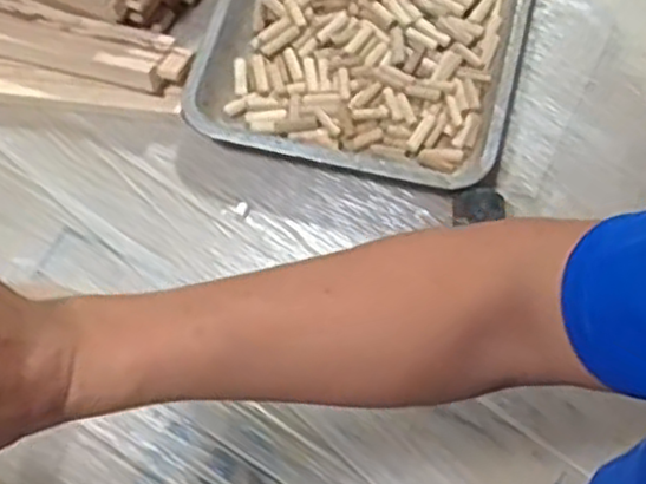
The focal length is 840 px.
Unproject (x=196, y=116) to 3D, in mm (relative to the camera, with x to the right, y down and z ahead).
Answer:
(-113, -116, 773)

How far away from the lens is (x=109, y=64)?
31.02 inches

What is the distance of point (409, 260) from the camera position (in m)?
0.40

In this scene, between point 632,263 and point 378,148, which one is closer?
point 632,263

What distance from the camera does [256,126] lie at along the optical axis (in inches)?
31.40

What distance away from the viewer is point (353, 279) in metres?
0.41

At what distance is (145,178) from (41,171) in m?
0.10

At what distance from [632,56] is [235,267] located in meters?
0.44

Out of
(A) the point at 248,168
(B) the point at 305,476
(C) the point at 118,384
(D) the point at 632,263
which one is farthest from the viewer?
(A) the point at 248,168

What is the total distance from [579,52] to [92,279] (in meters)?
0.51

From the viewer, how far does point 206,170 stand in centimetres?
80.6

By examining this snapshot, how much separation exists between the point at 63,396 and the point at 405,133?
0.47 meters

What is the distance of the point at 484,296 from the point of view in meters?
0.39

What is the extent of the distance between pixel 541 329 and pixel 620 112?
1.536ft

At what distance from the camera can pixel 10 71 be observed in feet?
2.72

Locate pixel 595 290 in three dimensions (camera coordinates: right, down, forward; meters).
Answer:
(0.115, 0.020, 0.343)

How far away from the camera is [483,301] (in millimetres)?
390

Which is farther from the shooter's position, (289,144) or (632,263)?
(289,144)

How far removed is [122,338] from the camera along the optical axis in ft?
1.31

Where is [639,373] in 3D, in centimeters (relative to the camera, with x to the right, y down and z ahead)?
(13.0, 5.4, 33.6)

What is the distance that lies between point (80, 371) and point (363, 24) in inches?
20.74

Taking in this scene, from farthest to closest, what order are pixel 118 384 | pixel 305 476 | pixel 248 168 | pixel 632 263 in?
1. pixel 248 168
2. pixel 305 476
3. pixel 118 384
4. pixel 632 263
